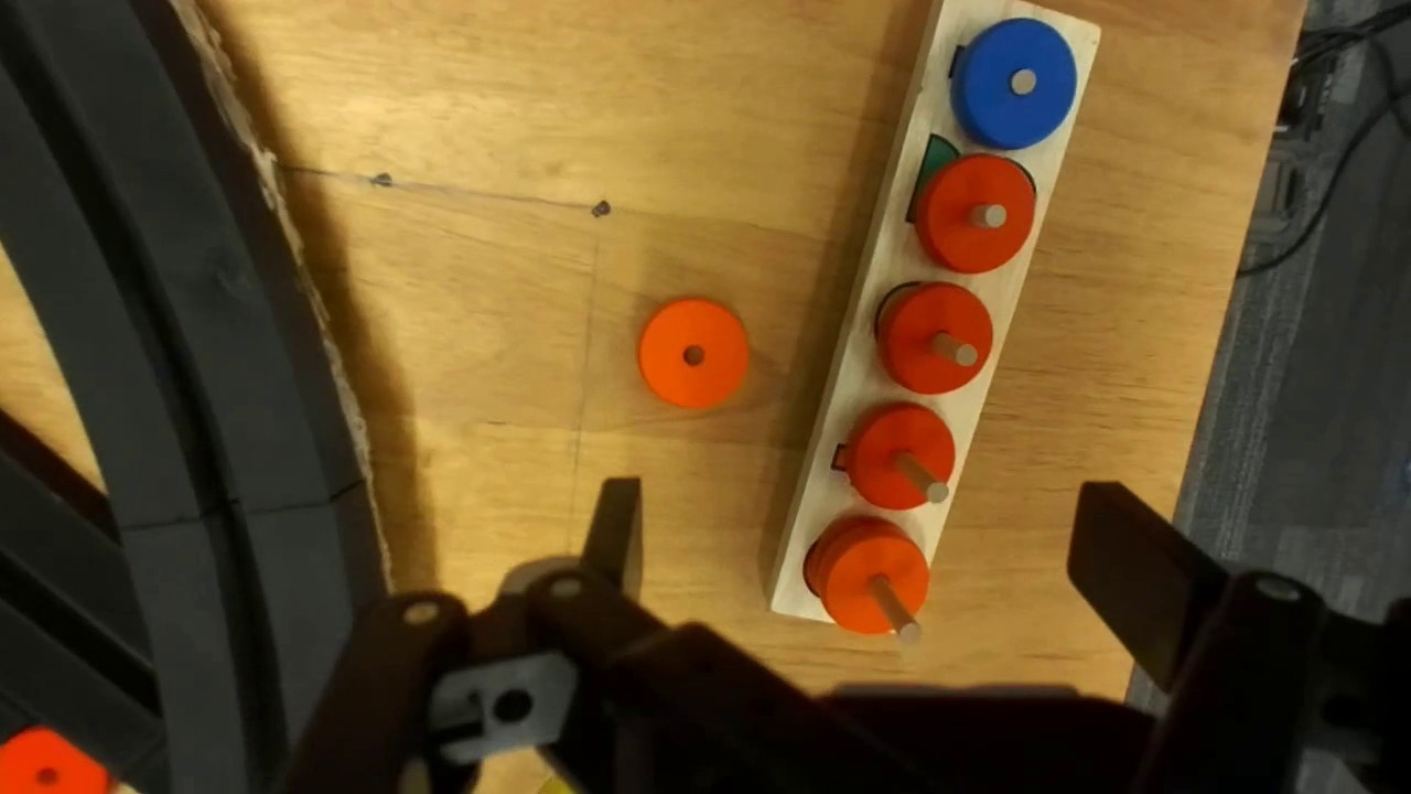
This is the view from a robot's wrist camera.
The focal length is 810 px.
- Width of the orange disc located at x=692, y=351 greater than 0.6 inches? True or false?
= True
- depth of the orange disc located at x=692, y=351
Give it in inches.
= 10.8
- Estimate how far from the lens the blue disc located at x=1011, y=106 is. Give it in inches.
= 9.7
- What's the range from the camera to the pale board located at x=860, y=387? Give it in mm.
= 277
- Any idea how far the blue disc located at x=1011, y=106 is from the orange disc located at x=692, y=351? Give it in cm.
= 12.5
